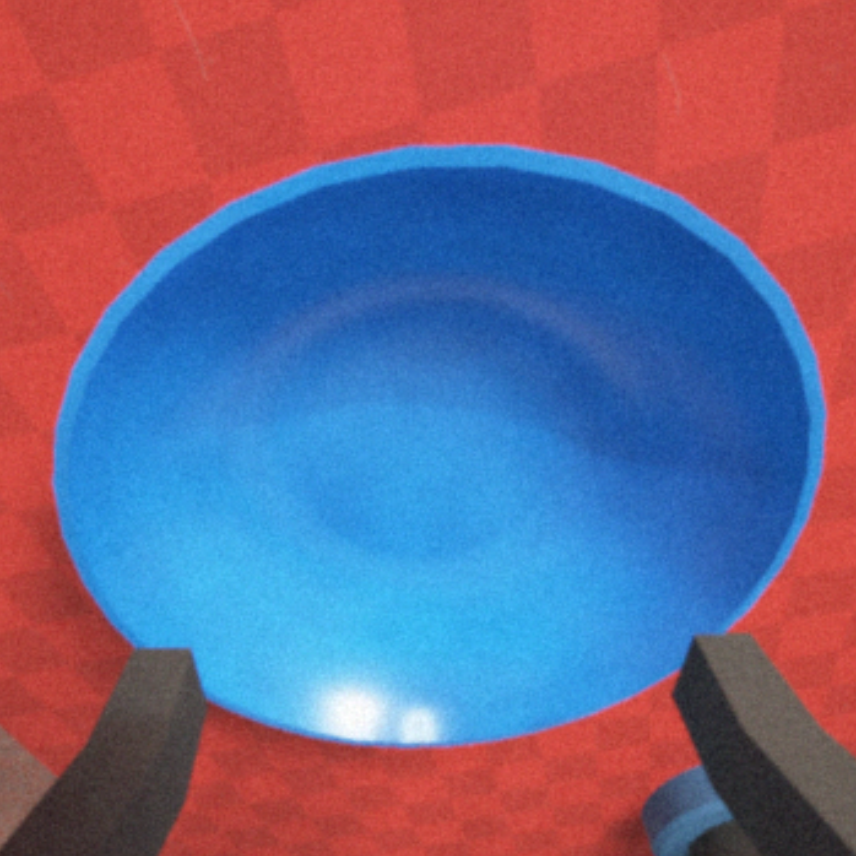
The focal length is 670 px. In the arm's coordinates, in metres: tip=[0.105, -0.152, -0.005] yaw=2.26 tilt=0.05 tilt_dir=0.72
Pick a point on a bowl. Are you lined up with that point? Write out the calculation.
Bowl: pixel (440, 445)
Going straight down, the gripper lands at: (416, 430)
Gap right in the picture ~ 0.006 m
Gap up in the picture ~ -0.005 m
Picture right, in the arm's axes = (cos(yaw), sin(yaw)) = (cos(2.26), sin(2.26)) = (-0.636, 0.772)
Picture up, in the arm's axes = (-sin(yaw), cos(yaw)) = (-0.772, -0.636)
Move = gap right * picture right + gap up * picture up = 0.006 * (-0.636, 0.772) + (-0.005) * (-0.772, -0.636) = (0.000, 0.008) m
Goal = tip + move = (0.105, -0.152) + (0.000, 0.008) = (0.105, -0.144) m
Length of the move = sqrt(0.000**2 + 0.008**2) = 0.008 m
Lined up (within 0.02 m)? 0.008 < 0.02, so yes
